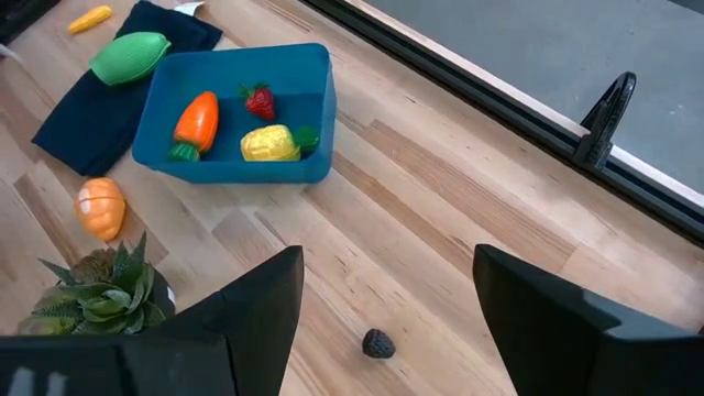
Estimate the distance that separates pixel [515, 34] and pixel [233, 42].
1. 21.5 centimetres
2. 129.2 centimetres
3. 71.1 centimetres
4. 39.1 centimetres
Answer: 2. 129.2 centimetres
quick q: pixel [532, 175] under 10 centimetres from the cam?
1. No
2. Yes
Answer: 1. No
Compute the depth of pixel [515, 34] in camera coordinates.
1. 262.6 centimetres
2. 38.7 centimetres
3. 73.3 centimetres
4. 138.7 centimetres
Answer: 4. 138.7 centimetres
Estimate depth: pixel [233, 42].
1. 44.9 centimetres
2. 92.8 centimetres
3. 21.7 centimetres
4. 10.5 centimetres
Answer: 1. 44.9 centimetres
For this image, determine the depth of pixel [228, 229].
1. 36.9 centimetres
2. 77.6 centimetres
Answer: 1. 36.9 centimetres
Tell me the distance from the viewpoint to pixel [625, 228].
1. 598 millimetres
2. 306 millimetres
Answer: 2. 306 millimetres
